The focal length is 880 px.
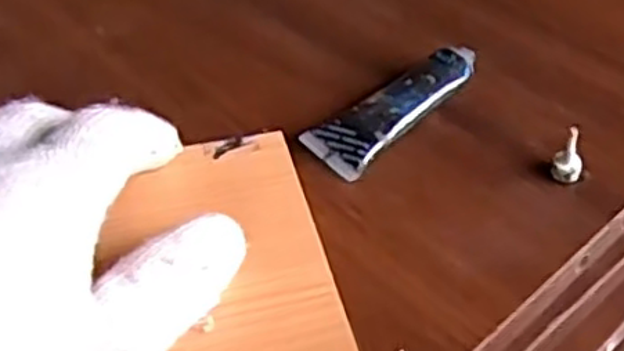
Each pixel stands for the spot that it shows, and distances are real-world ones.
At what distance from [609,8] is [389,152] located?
0.504 m

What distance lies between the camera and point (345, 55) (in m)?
0.424

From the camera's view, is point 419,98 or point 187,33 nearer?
point 419,98

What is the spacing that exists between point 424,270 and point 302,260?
5.1 cm

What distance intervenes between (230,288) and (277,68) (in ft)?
0.491

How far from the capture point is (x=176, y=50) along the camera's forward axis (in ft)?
1.391

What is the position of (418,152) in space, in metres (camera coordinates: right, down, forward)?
(0.045, -0.010, 0.372)

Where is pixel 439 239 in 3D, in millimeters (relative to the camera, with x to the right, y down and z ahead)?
(49, 25, 339)

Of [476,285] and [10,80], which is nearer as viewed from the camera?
[476,285]

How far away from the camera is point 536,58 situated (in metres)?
0.420

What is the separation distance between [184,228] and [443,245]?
107 mm

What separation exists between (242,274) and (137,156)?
0.172ft

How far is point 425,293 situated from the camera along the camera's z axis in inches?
12.55

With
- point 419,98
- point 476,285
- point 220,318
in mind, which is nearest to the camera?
point 220,318

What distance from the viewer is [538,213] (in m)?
0.349

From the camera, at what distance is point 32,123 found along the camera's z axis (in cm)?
30.0

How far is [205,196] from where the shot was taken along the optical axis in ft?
1.079

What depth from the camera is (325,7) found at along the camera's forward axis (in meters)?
0.453

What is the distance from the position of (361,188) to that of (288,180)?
35 mm

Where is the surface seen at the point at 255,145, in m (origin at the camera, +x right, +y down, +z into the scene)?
(-0.022, -0.011, 0.347)

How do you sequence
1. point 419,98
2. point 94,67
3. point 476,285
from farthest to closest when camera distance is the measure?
1. point 94,67
2. point 419,98
3. point 476,285

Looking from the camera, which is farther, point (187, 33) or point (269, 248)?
point (187, 33)

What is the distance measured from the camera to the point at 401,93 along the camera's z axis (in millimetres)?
379
